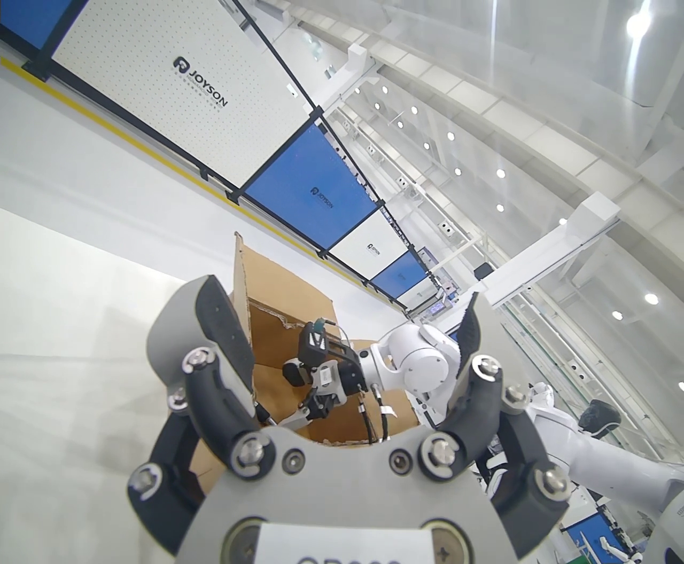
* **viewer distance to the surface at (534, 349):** 7.772 m
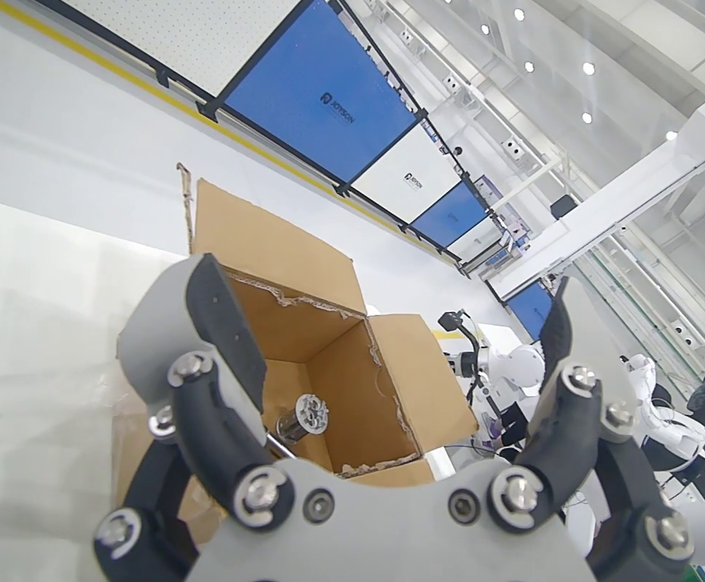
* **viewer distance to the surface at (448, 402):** 0.565 m
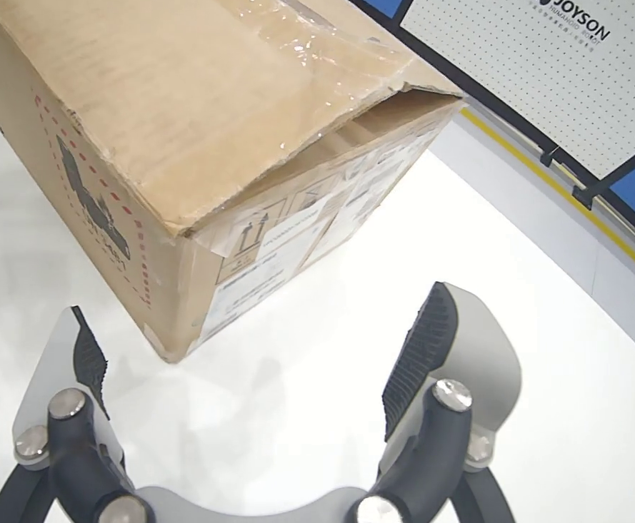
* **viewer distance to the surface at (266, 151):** 0.134 m
